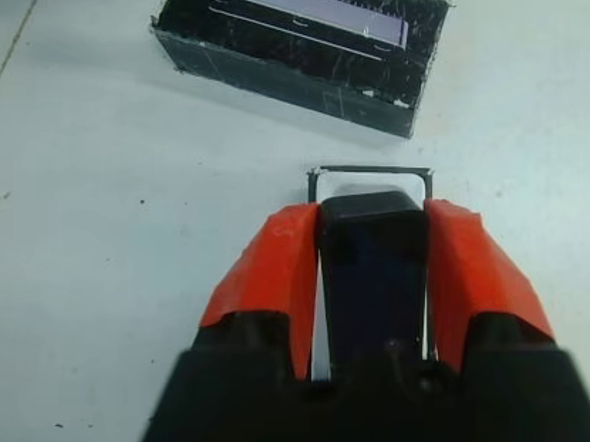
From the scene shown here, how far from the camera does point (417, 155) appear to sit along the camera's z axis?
18.7 cm

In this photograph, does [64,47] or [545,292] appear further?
[64,47]

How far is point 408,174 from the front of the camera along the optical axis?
163 mm

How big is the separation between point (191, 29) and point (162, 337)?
12.4 cm

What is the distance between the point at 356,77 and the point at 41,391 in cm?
17.5

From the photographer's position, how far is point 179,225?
19.2cm

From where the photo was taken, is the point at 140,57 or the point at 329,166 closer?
the point at 329,166

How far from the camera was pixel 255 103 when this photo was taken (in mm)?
201

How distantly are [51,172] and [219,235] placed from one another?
0.077 meters

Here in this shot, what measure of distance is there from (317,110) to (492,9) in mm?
101

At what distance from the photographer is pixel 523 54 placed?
0.193 meters

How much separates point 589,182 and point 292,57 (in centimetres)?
14.1

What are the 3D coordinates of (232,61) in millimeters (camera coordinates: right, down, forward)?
(-25, -65, 185)

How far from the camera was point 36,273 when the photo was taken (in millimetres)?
193

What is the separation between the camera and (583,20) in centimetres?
19.4

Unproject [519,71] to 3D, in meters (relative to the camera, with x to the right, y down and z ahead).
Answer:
(0.106, -0.071, 0.192)

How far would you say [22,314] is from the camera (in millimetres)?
189

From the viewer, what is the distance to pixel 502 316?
67 mm

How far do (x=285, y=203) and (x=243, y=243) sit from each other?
0.024 meters

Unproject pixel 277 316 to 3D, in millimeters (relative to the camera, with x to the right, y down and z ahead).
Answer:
(-3, 17, 75)
